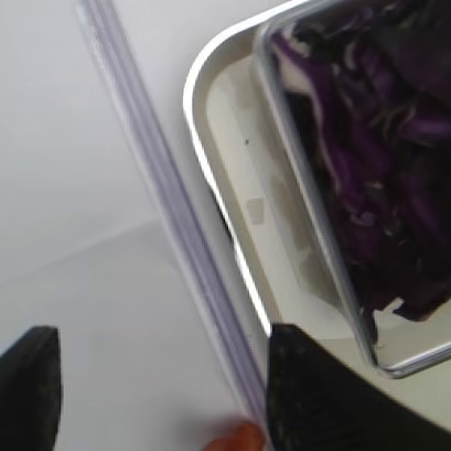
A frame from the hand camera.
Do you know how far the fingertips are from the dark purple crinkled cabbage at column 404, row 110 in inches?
Something like 5.5 in.

